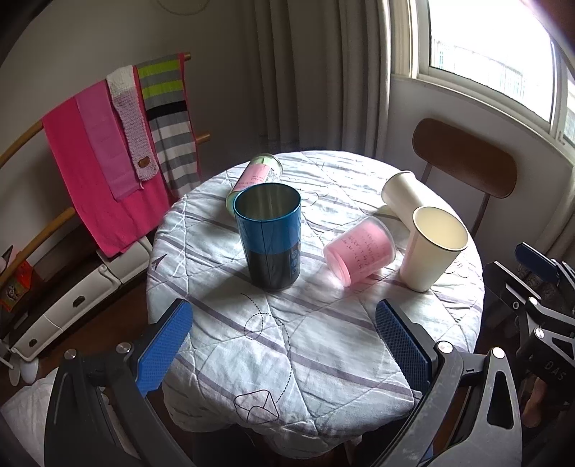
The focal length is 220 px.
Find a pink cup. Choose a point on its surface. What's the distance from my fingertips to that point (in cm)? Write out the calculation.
Where the fingertips would meet: pixel (282, 294), depth: about 13.1 cm
Pink cup: pixel (366, 248), depth: about 22.6 cm
Ahead = object depth - fingertip depth = 22.6 - 13.1 = 9.5 cm
Right of the fingertips: about 9.0 cm
Down from the fingertips: about -2.2 cm
Distance = sqrt(ahead^2 + right^2 + down^2) = sqrt(9.5^2 + 9.0^2 + (-2.2)^2) = 13.3 cm
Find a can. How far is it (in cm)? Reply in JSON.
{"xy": [264, 169], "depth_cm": 35.2}
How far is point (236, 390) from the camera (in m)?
0.17
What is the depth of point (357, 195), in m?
0.38
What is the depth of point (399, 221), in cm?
32.4
